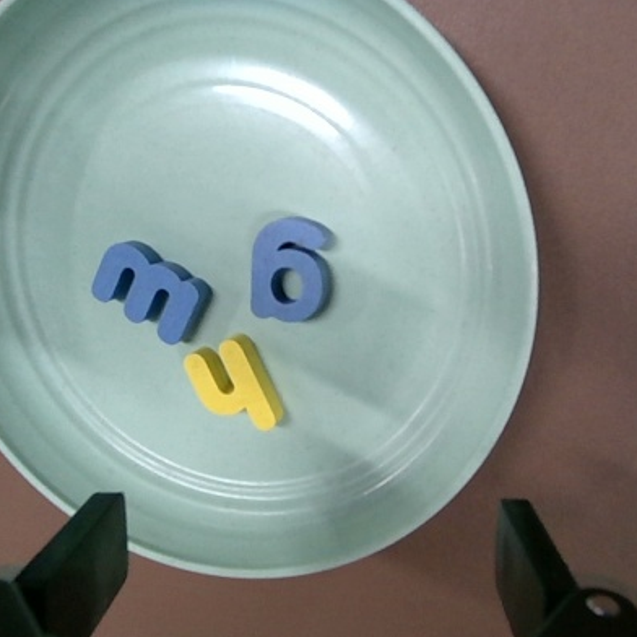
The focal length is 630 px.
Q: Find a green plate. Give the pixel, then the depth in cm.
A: (511, 218), 16.7 centimetres
